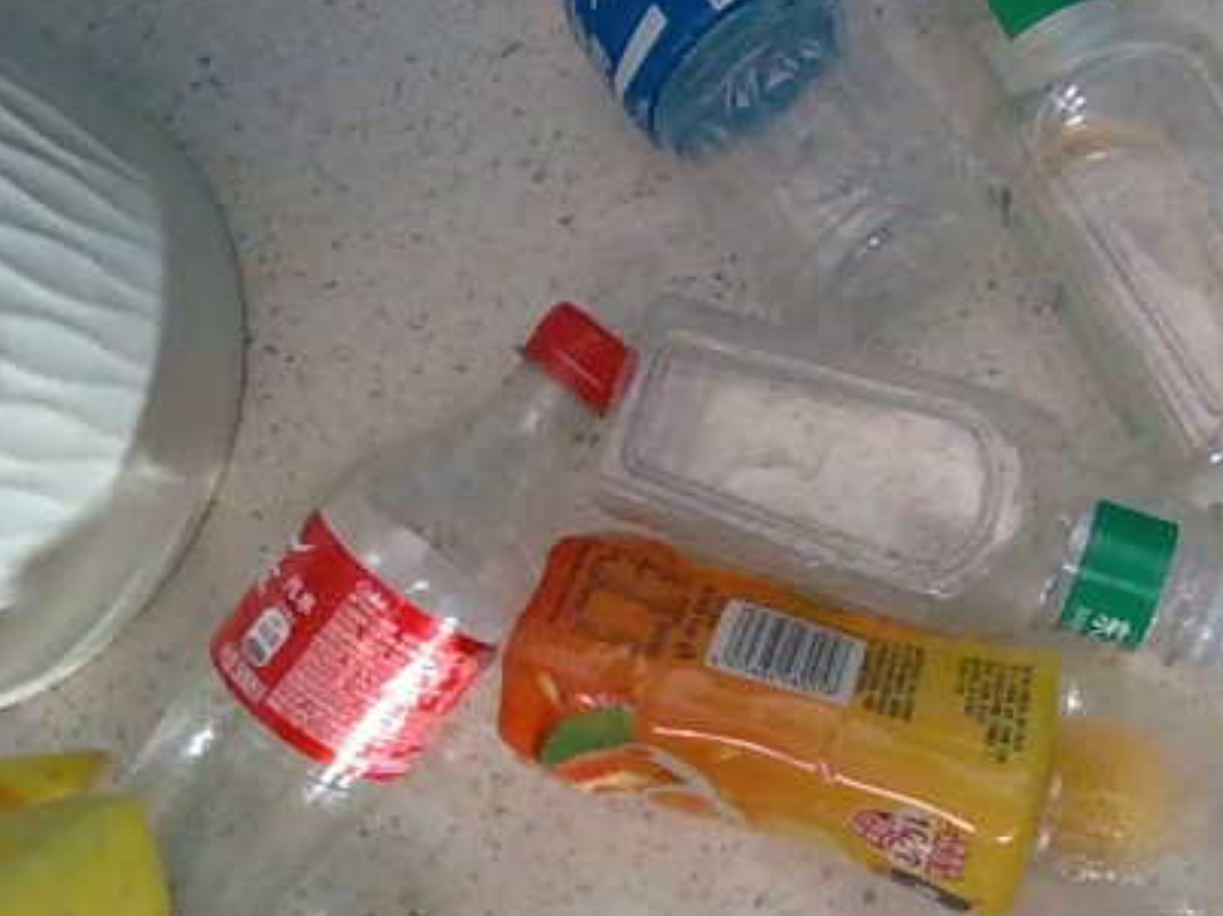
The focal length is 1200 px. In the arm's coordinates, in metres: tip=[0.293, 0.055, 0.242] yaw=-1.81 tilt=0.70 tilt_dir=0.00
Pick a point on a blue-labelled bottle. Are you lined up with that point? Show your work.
Blue-labelled bottle: at (707, 19)
Where the gripper would land if it went straight down: (893, 735)
Offset right in the image: about -0.039 m
Offset up in the image: about 0.171 m
Image right, in the arm's axes = (cos(yaw), sin(yaw)) = (cos(-1.81), sin(-1.81)) = (-0.237, -0.972)
Image up, in the arm's axes = (-sin(yaw), cos(yaw)) = (0.972, -0.237)
Move = offset right * image right + offset up * image up = -0.039 * (-0.237, -0.972) + 0.171 * (0.972, -0.237) = (0.175, -0.003) m
Target = tip + move = (0.293, 0.055) + (0.175, -0.003) = (0.468, 0.052) m
Distance to move = sqrt(0.175^2 + (-0.003)^2) = 0.175 m
Lined up (within 0.02 m)? 0.175 >= 0.02, so no
